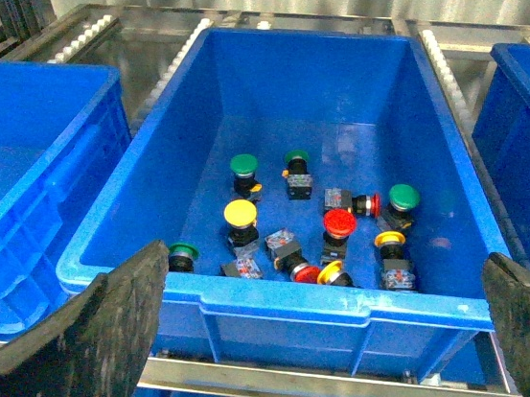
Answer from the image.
Ignore everything else; how wide is the yellow button at (240, 212)? Report lengths in centimeters.
3.8
Which is nearer to us in this shot, the red cap at (339, 221) or the blue bin at (355, 100)?
red cap
How far away from the viewer does the yellow button at (240, 212) sit? Report lengths in centimeters.
46.8
